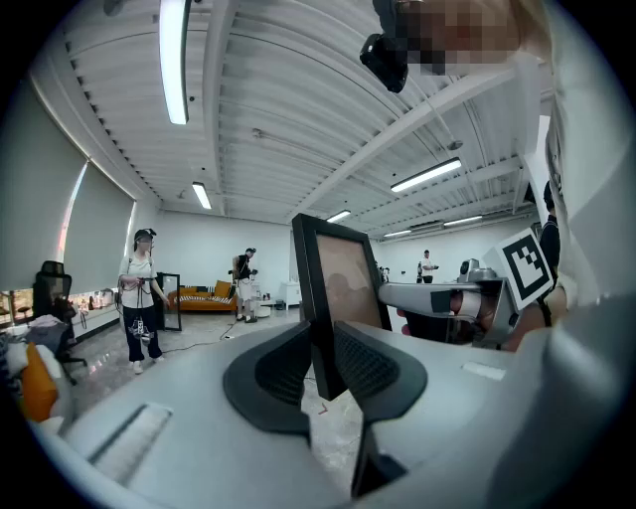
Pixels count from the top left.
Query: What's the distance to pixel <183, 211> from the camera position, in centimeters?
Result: About 320.9 cm from the camera.
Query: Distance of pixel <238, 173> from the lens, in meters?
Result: I'd say 2.280 m.
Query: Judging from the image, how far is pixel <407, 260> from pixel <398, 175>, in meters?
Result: Straight line: 3.878 m.
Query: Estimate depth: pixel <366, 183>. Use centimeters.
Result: Close to 269.4 cm.
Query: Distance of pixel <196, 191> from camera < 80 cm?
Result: No
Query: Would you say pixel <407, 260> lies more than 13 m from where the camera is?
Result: No
